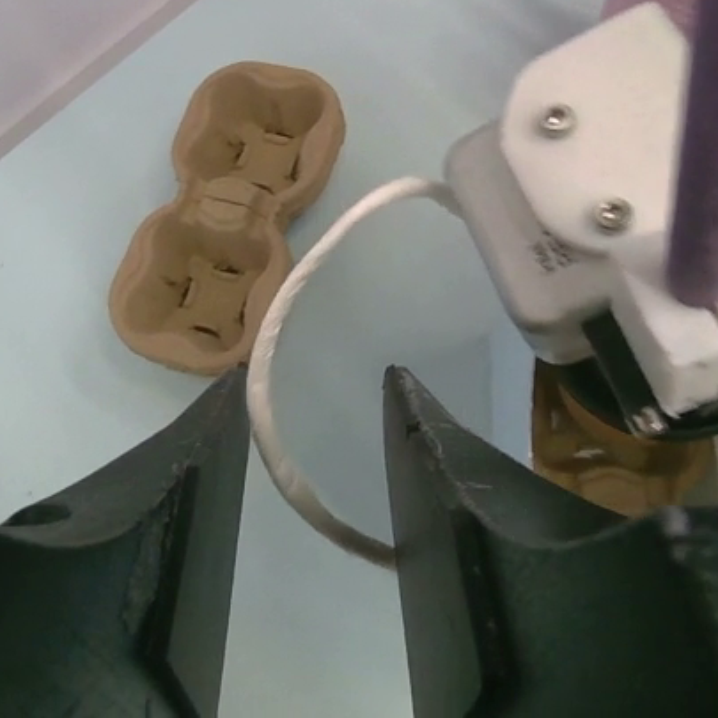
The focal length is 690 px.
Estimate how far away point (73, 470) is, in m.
0.459
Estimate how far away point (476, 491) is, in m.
0.081
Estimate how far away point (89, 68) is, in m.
0.576
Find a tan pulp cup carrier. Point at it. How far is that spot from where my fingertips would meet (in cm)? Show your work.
Where the fingertips would meet: pixel (313, 380), depth ~ 14.9 cm
Tan pulp cup carrier: pixel (202, 270), depth ~ 46.9 cm
Ahead = object depth - fingertip depth = 46.9 - 14.9 = 32.0 cm
Right of the fingertips ~ -7.9 cm
Down from the fingertips ~ -3.6 cm
Distance = sqrt(ahead**2 + right**2 + down**2) = sqrt(32.0**2 + (-7.9)**2 + (-3.6)**2) = 33.2 cm
